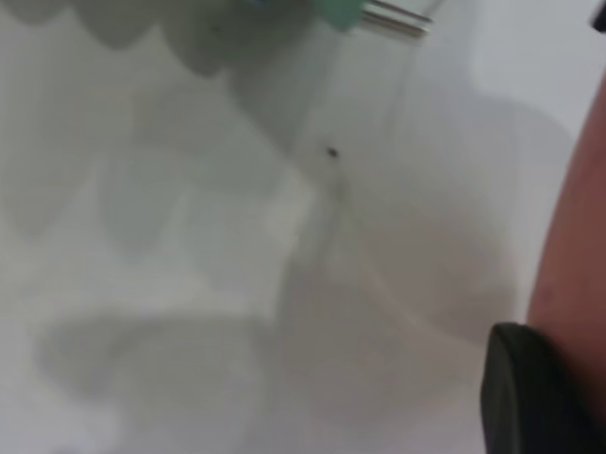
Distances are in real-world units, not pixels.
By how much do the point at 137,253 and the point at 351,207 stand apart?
0.328ft

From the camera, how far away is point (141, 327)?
0.893ft

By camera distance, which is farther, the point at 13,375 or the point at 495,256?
the point at 495,256

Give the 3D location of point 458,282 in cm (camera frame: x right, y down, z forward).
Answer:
(7.5, 2.7, 31.0)

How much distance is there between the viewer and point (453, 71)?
0.330 meters

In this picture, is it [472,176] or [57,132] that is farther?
[472,176]

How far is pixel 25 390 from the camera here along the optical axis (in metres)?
0.258

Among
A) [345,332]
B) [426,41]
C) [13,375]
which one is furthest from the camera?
[426,41]

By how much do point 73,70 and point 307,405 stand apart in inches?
7.08

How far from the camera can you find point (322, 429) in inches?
11.11

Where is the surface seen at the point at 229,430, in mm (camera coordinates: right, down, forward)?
(-31, 86, 273)

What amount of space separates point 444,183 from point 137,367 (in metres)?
0.168

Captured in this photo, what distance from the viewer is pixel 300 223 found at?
0.296m

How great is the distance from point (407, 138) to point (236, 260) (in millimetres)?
105

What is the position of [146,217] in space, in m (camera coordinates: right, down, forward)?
(-0.068, -0.004, 0.281)

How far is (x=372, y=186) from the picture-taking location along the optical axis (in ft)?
1.011

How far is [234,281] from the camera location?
0.285 metres

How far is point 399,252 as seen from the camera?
30.5 cm

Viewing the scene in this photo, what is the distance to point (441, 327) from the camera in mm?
303

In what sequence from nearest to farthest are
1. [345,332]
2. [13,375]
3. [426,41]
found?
[13,375] < [345,332] < [426,41]

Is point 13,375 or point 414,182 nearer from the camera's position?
point 13,375

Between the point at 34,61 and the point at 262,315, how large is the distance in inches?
5.86

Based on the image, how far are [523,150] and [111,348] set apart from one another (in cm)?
22.2
